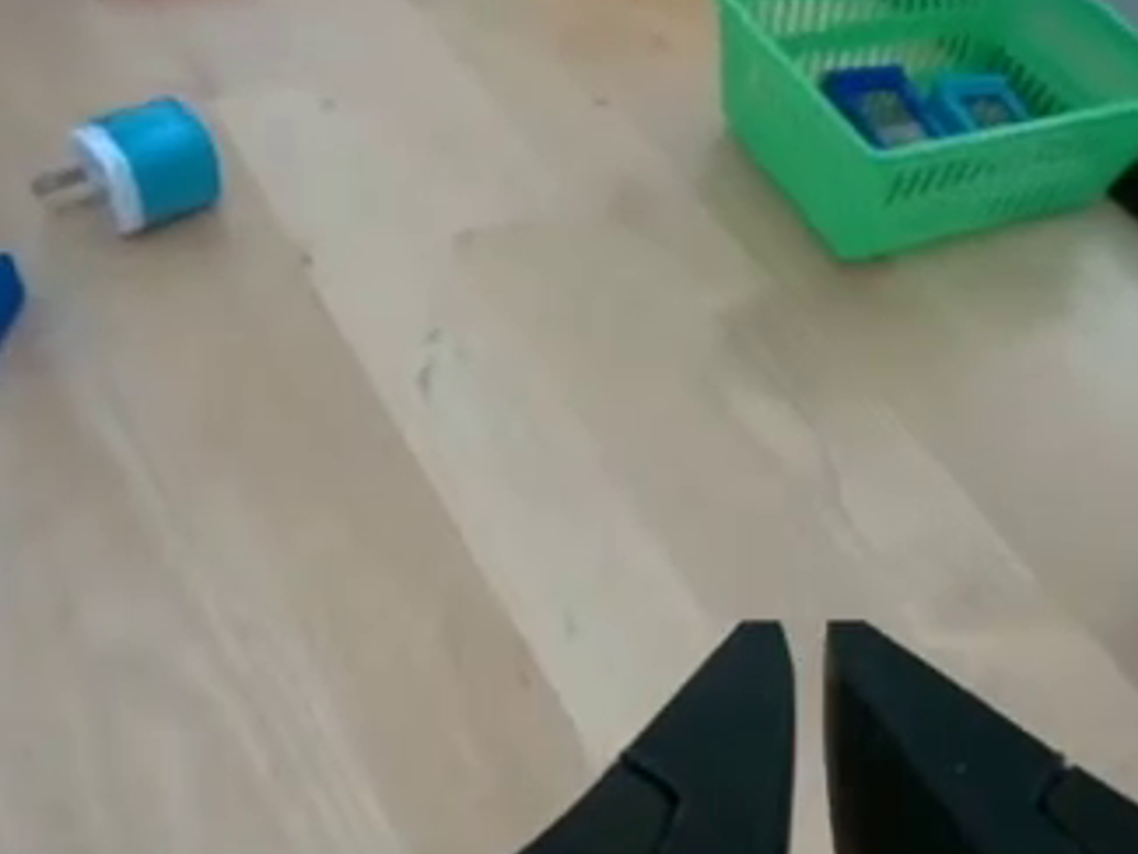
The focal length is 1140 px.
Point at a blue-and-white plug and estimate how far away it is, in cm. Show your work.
Location: (145, 169)
Endpoints: (48, 198), (210, 144)
Size in pixels = √((210 - 48)² + (198 - 144)²) = 171 px
True size ≈ 5.3 cm
Depth = focal length × true size / size in pixels = 1140 × 5.3 / 171 = 35.3 cm
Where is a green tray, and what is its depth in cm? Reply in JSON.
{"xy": [971, 5], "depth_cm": 46.5}
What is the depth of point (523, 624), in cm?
29.1
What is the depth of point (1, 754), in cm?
25.0
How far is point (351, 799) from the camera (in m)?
0.256
